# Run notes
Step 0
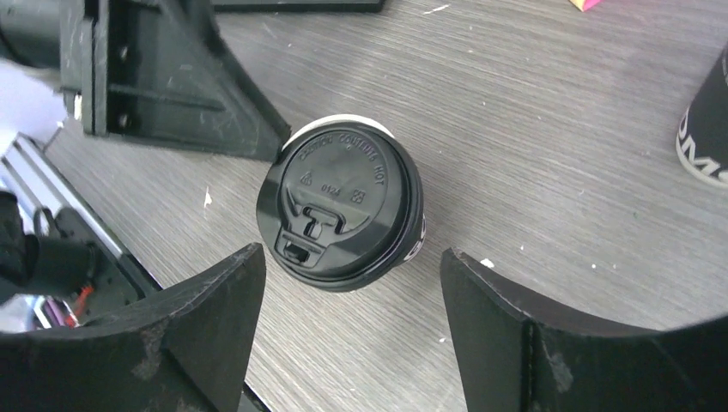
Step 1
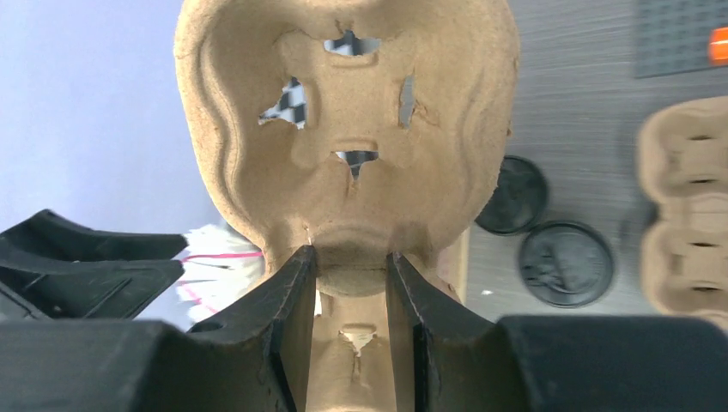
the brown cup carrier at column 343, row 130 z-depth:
16 cm
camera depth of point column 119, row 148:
71 cm
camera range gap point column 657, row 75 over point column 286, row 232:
27 cm
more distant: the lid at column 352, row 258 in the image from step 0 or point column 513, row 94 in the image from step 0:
Point column 513, row 94 in the image from step 0
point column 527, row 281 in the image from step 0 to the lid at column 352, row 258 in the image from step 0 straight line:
15 cm
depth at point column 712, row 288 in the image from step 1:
37 cm
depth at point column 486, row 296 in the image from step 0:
10 cm
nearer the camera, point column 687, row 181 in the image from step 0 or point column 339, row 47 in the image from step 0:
Point column 687, row 181 in the image from step 0
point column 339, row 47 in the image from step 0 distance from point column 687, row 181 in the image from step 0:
31 cm
